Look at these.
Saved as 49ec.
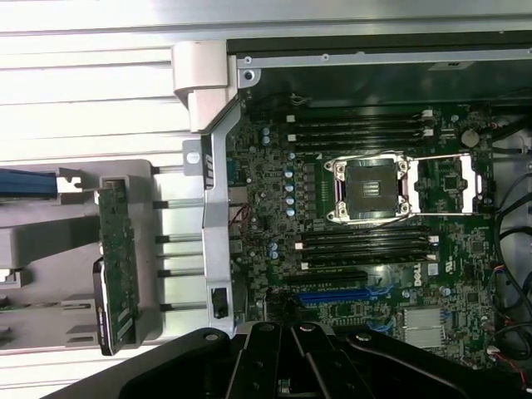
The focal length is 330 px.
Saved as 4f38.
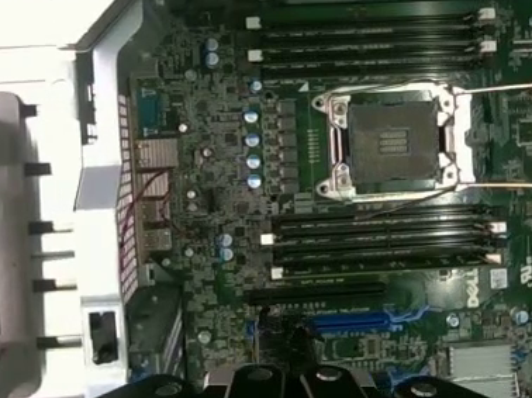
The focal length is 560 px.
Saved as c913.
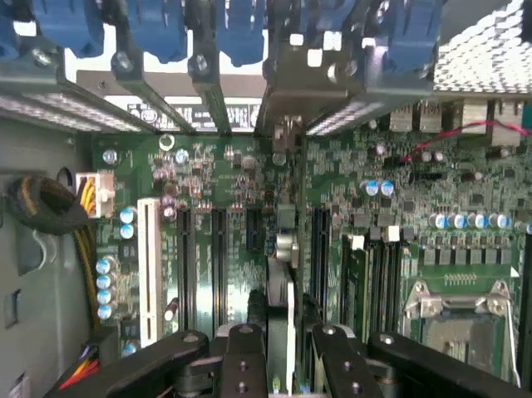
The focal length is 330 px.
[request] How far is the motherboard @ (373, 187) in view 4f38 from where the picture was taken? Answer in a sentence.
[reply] From the lens, the motherboard @ (373, 187) in view 4f38 is about 36.2 centimetres away.
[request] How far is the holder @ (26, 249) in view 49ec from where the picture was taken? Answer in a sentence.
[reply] The camera sees the holder @ (26, 249) in view 49ec at a depth of 24.0 centimetres.
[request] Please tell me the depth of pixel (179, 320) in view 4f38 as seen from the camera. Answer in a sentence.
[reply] Along the camera's viewing axis, pixel (179, 320) in view 4f38 is 34.2 centimetres out.
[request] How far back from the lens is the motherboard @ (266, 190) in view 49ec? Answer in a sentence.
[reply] Measured from the camera, the motherboard @ (266, 190) in view 49ec is 35.9 centimetres away.
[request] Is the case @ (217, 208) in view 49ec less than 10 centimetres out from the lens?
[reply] No.
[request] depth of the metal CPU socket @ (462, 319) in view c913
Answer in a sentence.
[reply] The metal CPU socket @ (462, 319) in view c913 appears at a camera distance of 21.2 centimetres.
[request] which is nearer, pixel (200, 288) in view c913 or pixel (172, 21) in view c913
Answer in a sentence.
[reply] In the depth comparison of pixel (200, 288) in view c913 and pixel (172, 21) in view c913, the closer one is pixel (172, 21) in view c913.
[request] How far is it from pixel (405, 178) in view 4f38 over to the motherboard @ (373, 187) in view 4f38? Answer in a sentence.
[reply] A straight line from pixel (405, 178) in view 4f38 to the motherboard @ (373, 187) in view 4f38 would be 2.2 centimetres long.
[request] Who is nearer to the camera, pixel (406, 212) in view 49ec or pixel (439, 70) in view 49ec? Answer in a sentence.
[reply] Comparing how far pixel (406, 212) in view 49ec and pixel (439, 70) in view 49ec are from the camera, the nearer is pixel (439, 70) in view 49ec.
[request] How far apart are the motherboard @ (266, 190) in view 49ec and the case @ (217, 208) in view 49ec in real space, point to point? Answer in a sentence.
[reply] The Euclidean distance from the motherboard @ (266, 190) in view 49ec to the case @ (217, 208) in view 49ec measures 14.4 centimetres.
